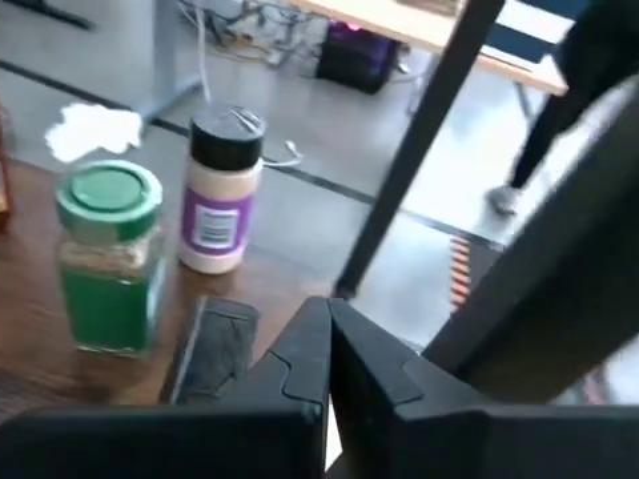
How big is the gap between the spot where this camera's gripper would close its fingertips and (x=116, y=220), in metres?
0.125

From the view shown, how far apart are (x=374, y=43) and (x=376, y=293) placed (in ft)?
6.168

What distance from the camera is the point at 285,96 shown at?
104.56 inches

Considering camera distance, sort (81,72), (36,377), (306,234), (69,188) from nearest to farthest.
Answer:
(69,188)
(36,377)
(306,234)
(81,72)

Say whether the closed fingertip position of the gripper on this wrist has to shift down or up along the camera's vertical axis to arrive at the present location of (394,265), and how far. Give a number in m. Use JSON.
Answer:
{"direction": "down", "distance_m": 0.087}

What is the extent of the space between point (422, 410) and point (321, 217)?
183.1 centimetres

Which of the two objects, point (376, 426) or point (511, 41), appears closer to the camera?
point (376, 426)

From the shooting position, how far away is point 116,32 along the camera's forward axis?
2.718 meters

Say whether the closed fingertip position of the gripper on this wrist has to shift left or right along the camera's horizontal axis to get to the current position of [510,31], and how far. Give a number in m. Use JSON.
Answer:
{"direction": "right", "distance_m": 0.564}

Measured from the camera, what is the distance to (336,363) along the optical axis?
88 mm

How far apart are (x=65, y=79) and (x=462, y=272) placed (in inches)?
85.75

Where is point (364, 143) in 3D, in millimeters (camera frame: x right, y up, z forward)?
(250, 549, 2480)

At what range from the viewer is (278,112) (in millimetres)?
2488

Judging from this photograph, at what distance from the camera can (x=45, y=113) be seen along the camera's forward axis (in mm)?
1897

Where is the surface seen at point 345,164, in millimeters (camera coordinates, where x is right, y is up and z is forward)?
(132, 391, 2260)

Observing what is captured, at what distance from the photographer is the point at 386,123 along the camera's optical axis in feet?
8.998

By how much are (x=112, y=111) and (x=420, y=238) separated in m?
1.558

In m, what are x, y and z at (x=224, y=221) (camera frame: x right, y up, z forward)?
(-0.062, 0.012, 0.277)

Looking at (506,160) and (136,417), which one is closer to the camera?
(136,417)

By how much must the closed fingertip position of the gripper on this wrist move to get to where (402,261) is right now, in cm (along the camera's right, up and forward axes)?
(33.7, -7.2, 169.4)

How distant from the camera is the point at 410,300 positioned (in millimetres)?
1655

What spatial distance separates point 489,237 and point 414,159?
6.472 feet

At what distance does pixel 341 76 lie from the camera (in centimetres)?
297.9

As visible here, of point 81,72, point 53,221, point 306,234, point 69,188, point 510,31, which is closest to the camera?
point 69,188

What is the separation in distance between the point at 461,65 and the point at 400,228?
5.780 ft

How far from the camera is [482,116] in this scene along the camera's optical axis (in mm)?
3191

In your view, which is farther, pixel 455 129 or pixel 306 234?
pixel 455 129
